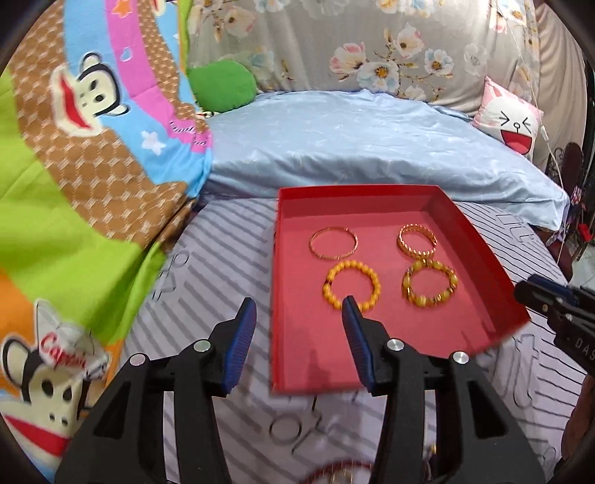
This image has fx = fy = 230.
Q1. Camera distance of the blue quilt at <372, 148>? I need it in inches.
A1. Somewhere near 17.1 in.

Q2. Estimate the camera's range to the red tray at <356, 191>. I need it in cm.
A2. It's roughly 30.2 cm from the lens.

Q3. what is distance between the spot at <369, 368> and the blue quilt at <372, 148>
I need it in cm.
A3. I get 45.7 cm.

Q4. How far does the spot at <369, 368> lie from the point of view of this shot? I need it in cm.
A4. Around 6.8 cm.

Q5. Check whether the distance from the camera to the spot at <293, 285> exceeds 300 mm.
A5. Nope.

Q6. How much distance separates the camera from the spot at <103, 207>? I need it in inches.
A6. Around 9.8 in.

